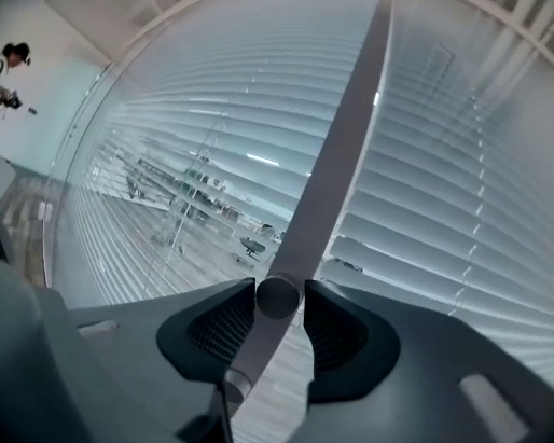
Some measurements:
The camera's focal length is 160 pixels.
(1) What's the z-distance of pixel [305, 139] from the camera?
Solution: Close to 0.153 metres.
(2) What is the Euclidean distance between pixel [268, 77] and pixel [233, 293]?
Solution: Roughly 0.261 metres in a straight line.
(3) Q: distance between pixel [379, 71] and pixel [304, 215]?
Solution: Looks like 0.184 metres.
(4) Distance of pixel [287, 301] from the lens?
Solution: Close to 0.108 metres.
